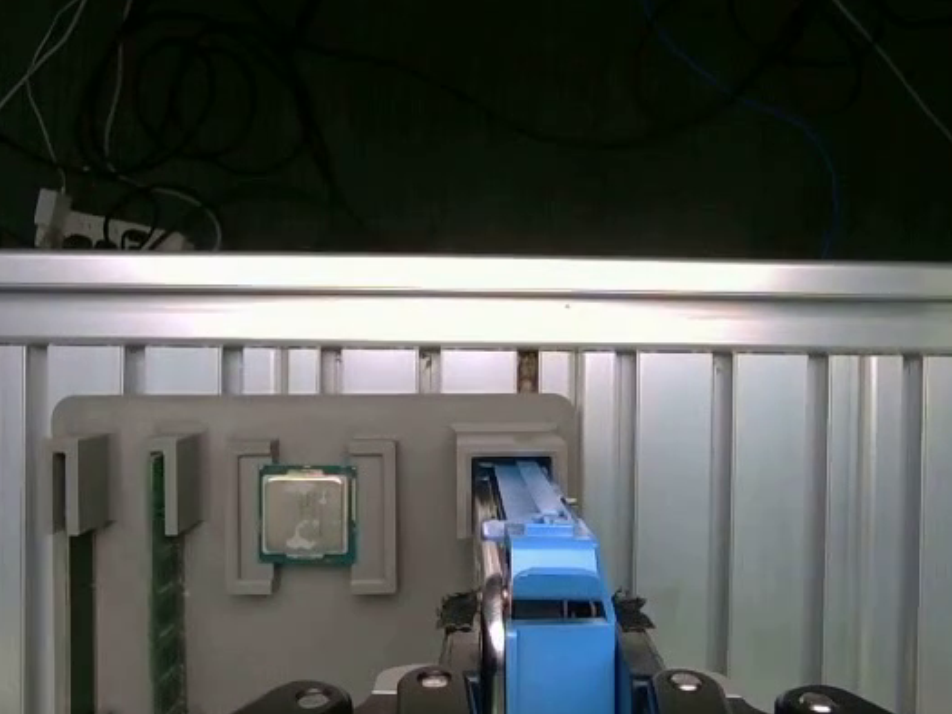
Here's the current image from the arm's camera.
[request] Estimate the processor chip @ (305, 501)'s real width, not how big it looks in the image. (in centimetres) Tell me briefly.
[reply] Roughly 3.5 cm.
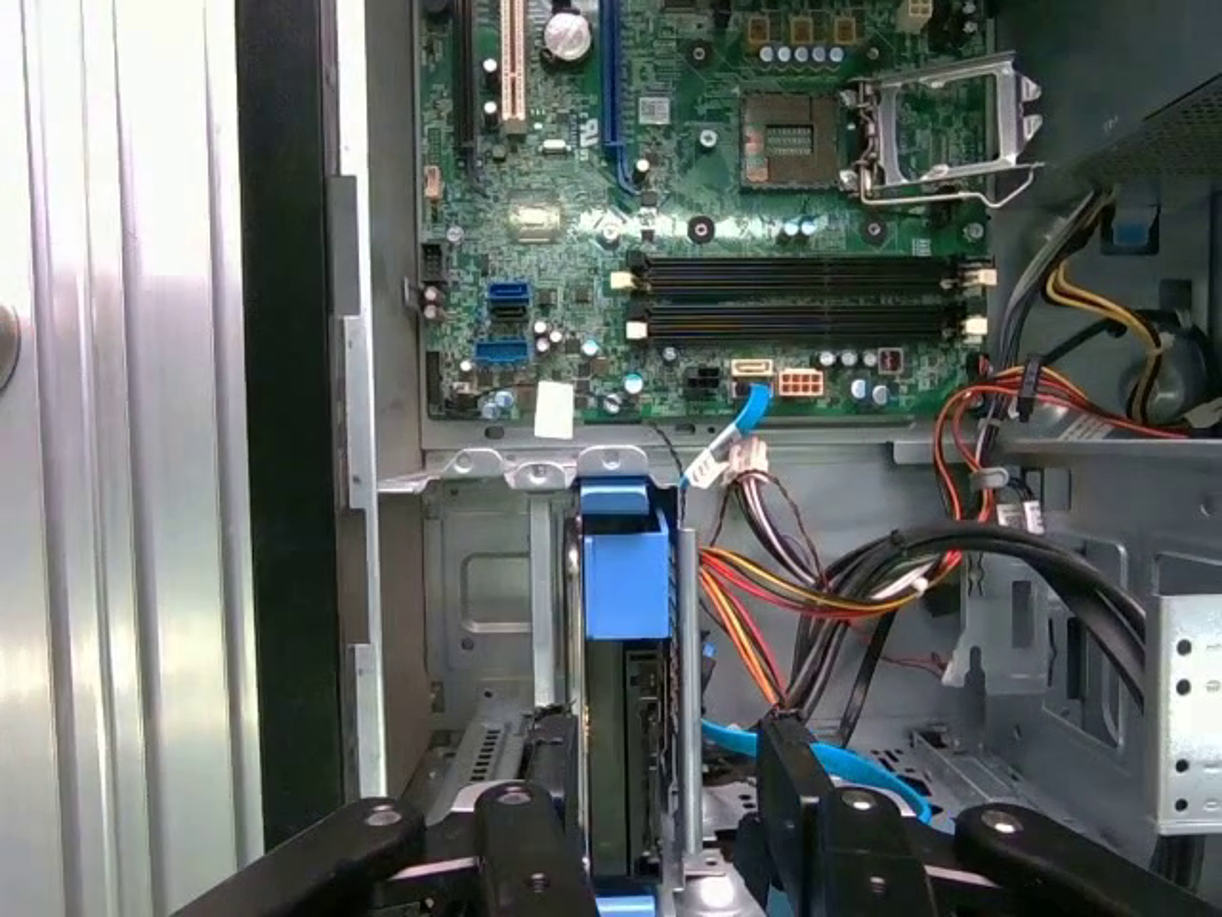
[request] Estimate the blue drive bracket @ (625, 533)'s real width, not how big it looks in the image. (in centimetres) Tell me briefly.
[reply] Roughly 2.1 cm.
